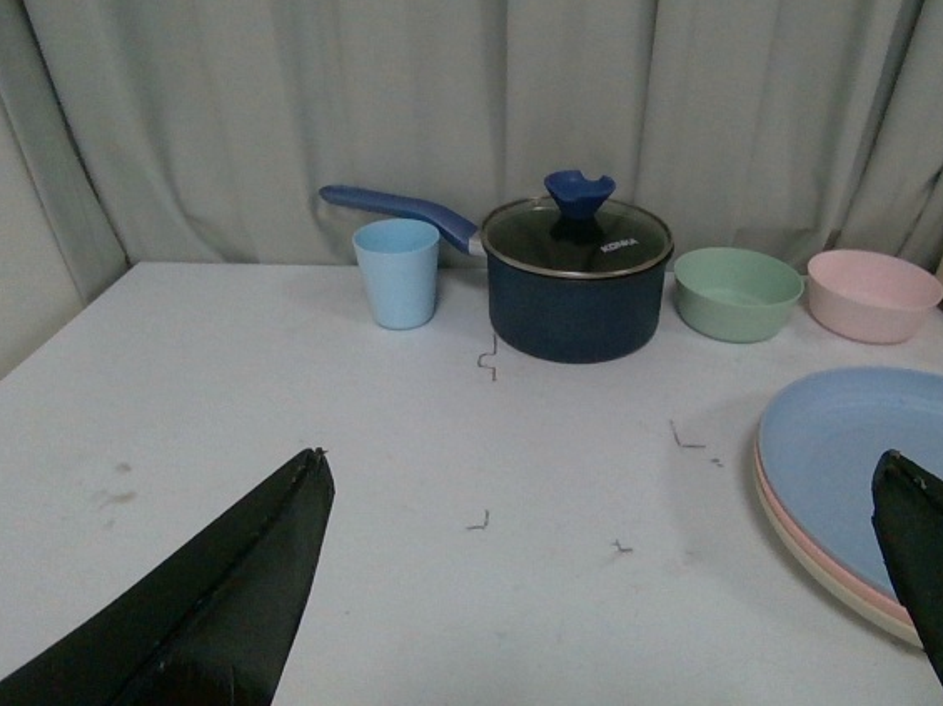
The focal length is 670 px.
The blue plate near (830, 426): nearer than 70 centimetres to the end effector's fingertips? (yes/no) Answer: Yes
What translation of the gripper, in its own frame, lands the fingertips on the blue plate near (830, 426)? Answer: Right by 21.1 centimetres / down by 24.0 centimetres / forward by 29.8 centimetres
